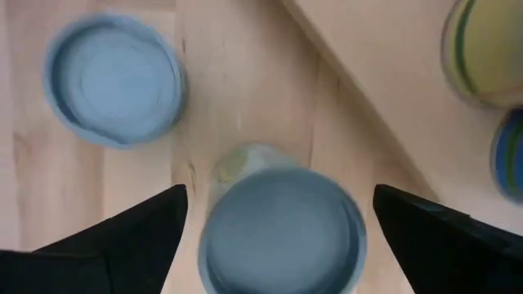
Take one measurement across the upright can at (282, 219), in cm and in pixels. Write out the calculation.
Physical size ≈ 5.8 cm
Edge pixels: (207, 219), (362, 219)
Apparent size = 362 - 207 = 155 px
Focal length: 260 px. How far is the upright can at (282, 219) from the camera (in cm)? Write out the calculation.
Depth = focal length × physical size / apparent size = 260 × 5.8 / 155 = 9.7 cm
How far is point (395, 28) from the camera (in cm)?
12.9
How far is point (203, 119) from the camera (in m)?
0.167
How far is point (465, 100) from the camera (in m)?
0.133
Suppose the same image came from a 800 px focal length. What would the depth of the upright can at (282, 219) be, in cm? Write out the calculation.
Depth = focal length × physical size / apparent size = 800 × 5.8 / 155 = 29.9 cm
